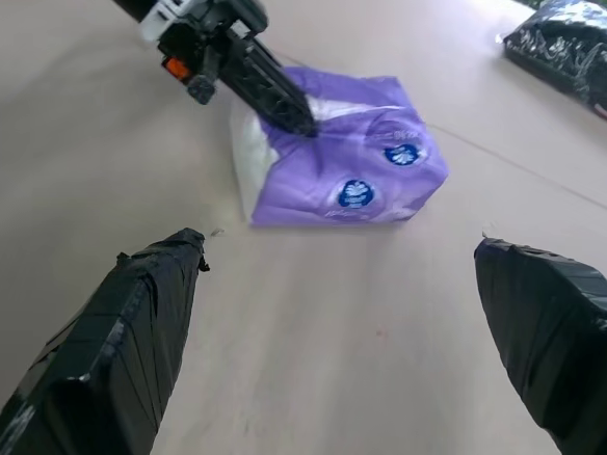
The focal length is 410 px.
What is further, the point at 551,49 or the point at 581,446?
the point at 551,49

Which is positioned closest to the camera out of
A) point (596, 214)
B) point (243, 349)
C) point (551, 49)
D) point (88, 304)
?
point (88, 304)

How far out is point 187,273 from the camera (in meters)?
0.09

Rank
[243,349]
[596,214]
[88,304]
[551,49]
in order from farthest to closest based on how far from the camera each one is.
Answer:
1. [551,49]
2. [596,214]
3. [243,349]
4. [88,304]

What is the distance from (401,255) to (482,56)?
1.064ft

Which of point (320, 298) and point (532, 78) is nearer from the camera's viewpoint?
point (320, 298)

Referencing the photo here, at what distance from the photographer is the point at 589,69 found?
0.44 meters

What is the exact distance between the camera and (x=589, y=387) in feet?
0.21

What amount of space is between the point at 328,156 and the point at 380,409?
0.438ft

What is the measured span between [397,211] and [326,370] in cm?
10.4

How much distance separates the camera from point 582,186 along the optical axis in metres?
0.35

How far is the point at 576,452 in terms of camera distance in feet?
0.22

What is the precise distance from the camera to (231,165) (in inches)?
10.31

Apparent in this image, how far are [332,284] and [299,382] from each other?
0.06 m

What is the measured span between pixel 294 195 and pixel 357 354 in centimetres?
8.9

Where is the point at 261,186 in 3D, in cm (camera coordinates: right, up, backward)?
(-2.3, 2.2, -22.2)

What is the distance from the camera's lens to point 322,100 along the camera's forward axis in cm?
24.9

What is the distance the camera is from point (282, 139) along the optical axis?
0.23m

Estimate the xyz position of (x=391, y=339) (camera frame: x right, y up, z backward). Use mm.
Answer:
(46, -59, -218)

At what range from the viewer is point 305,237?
243 millimetres

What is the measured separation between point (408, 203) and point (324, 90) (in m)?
0.09

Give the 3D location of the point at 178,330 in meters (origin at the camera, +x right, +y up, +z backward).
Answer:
(-0.026, -0.021, -0.084)

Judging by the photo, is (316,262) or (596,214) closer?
(316,262)
